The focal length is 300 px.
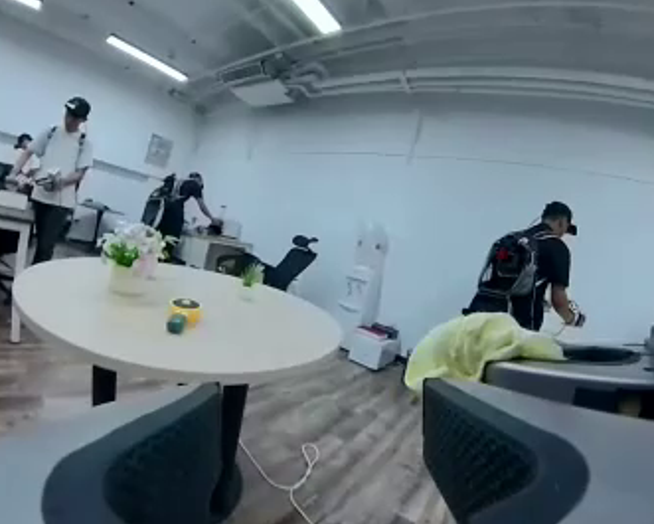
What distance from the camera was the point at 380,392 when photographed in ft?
7.637

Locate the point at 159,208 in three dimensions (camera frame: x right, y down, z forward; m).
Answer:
(-2.036, -0.629, 3.302)

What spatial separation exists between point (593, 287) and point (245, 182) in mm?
4672

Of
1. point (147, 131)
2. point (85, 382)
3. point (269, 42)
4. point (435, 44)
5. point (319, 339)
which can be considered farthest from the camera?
point (147, 131)

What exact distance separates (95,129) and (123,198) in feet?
4.289

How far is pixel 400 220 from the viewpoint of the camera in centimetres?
323.2

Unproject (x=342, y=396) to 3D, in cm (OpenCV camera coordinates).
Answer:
(11.8, 99.3, 212.0)

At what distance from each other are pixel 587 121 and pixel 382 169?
90.27 inches

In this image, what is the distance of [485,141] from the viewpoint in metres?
2.827

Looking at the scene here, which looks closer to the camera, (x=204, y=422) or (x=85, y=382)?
(x=204, y=422)

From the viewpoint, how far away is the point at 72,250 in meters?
3.668

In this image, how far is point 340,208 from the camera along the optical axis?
363.7 cm

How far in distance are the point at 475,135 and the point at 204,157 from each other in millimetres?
4737

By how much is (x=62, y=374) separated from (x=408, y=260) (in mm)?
3057

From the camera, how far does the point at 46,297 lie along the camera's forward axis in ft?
1.801

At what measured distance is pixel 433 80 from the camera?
2.677 meters

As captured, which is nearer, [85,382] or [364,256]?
[85,382]

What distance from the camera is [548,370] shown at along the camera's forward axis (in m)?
0.130

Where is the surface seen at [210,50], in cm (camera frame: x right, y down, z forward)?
(-180.7, -326.6, 382.2)

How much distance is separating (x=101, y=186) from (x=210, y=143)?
2.160 meters

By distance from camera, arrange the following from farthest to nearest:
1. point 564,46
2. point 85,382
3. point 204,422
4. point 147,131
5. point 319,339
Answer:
point 147,131 → point 564,46 → point 85,382 → point 319,339 → point 204,422

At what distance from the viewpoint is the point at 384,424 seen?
6.071 feet

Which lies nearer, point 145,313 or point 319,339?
point 145,313
